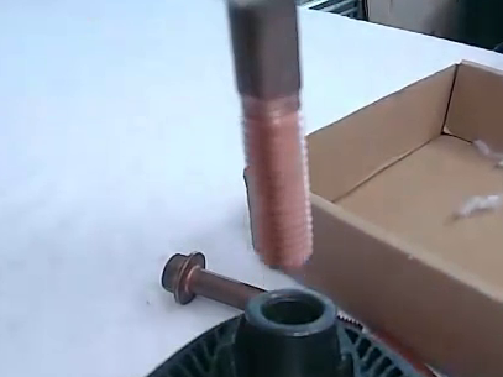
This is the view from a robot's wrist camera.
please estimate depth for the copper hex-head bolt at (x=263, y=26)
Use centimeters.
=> 8.1 centimeters.
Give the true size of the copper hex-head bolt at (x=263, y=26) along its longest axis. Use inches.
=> 1.8 inches.
